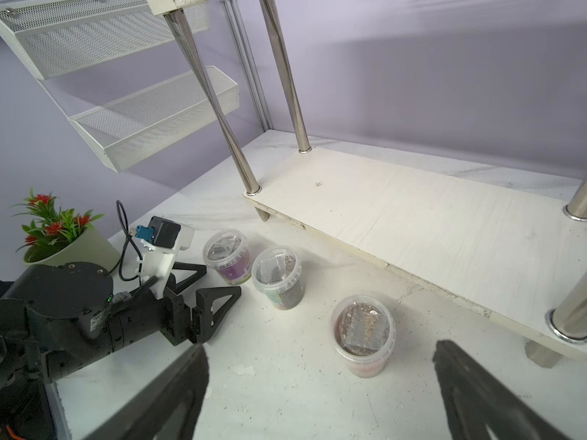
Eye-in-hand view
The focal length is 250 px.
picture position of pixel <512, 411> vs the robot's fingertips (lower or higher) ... lower
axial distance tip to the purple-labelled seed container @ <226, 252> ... 0.255 metres
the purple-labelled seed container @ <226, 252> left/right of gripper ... left
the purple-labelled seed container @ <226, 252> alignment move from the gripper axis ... left: 0.147 metres / down: 0.133 metres
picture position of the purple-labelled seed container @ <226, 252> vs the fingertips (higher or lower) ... higher
